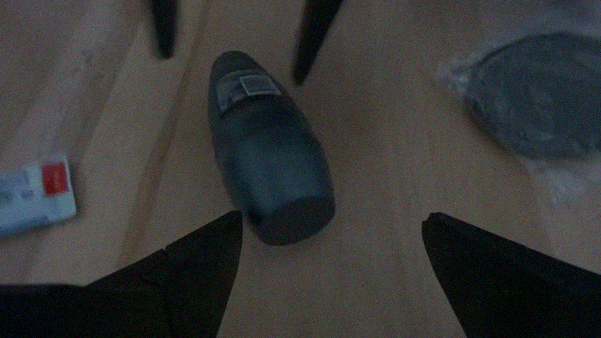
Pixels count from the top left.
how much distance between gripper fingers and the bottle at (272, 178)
2.6 centimeters

